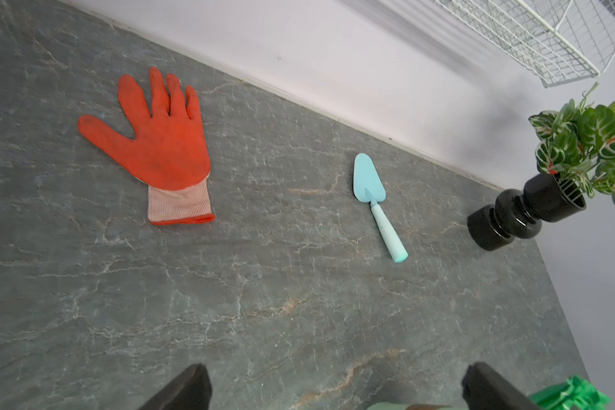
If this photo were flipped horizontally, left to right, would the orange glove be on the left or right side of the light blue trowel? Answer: right
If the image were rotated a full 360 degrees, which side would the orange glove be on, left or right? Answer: left
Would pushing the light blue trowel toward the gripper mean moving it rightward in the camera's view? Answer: no
